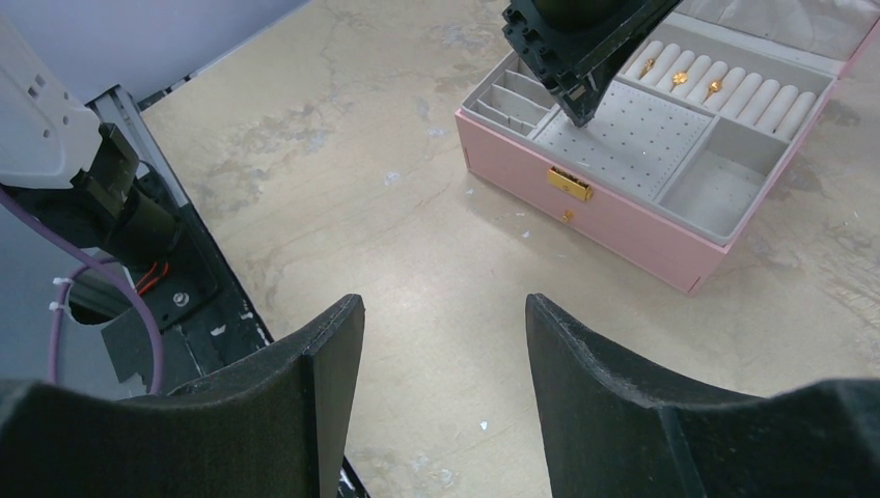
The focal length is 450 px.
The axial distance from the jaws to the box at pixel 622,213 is 5.7 in.
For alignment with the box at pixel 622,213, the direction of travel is right.
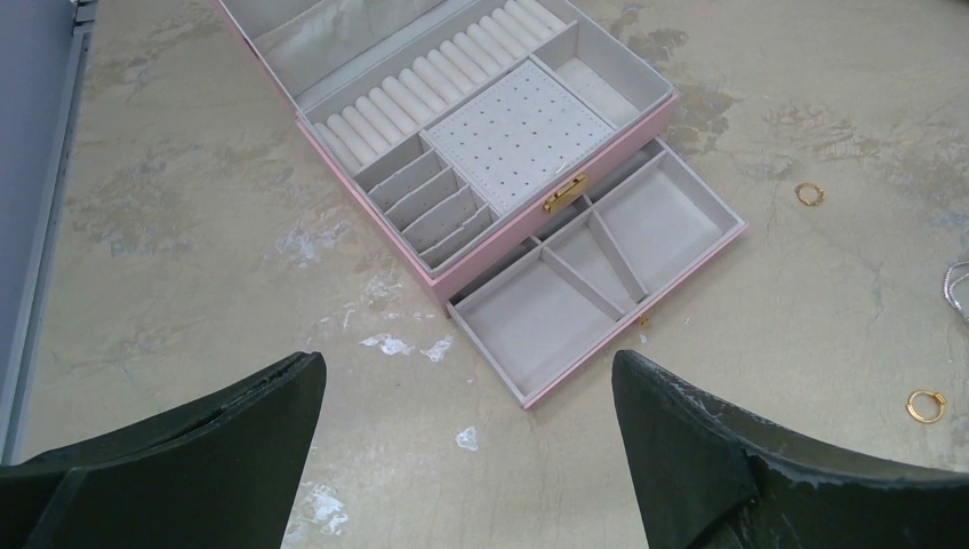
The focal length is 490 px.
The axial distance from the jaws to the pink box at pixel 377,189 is 7.7 in.
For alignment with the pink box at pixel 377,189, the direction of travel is left.
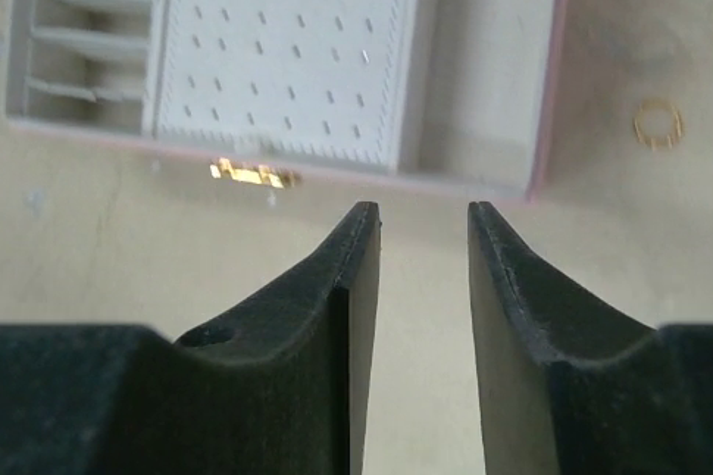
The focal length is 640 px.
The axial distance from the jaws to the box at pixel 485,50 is 4.5 in.
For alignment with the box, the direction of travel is right.
